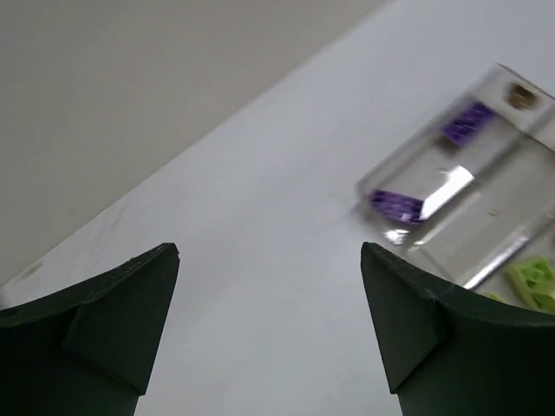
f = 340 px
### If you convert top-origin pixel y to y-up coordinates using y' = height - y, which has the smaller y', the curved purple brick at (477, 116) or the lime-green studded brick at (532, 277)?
the lime-green studded brick

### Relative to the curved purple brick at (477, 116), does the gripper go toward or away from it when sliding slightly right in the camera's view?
toward

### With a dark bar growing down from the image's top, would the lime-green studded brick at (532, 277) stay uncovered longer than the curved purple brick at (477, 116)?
yes

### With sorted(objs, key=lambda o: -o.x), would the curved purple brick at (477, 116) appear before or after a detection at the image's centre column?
before

